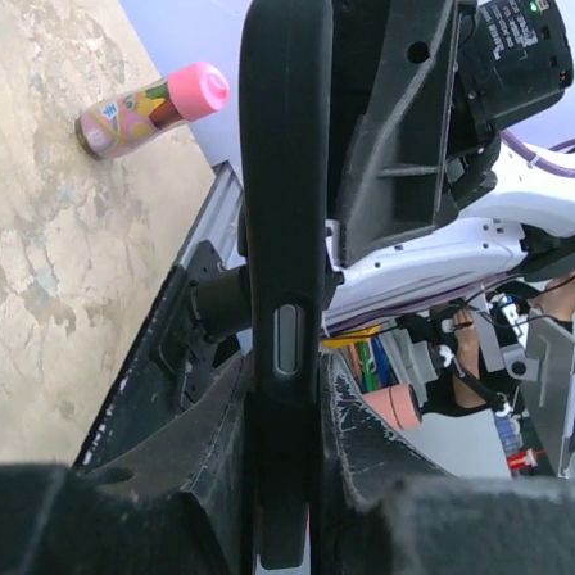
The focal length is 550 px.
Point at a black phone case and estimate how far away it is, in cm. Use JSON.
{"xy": [286, 150], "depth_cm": 8.8}
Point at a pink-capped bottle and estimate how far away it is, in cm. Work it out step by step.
Pixel: (153, 104)
Edge pixels: (80, 142), (225, 79)
Size in the image = √((225 − 80)² + (142 − 79)²) = 158 px
Actual size ≈ 13.5 cm
Depth = focal length × actual size / size in the image = 550 × 13.5 / 158 = 47.0 cm
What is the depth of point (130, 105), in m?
0.458
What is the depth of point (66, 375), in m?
0.370
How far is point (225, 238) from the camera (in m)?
0.701
